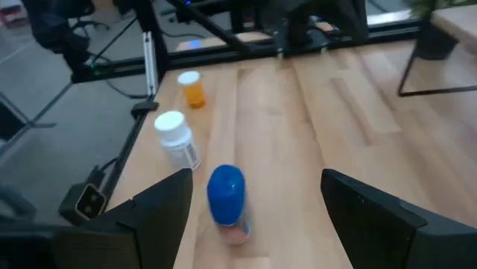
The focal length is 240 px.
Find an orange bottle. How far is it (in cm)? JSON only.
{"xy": [189, 81], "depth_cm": 46.8}
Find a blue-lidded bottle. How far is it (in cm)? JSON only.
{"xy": [226, 186], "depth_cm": 25.0}
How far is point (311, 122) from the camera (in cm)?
43.0
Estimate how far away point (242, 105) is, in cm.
49.5
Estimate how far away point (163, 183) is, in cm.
8.8
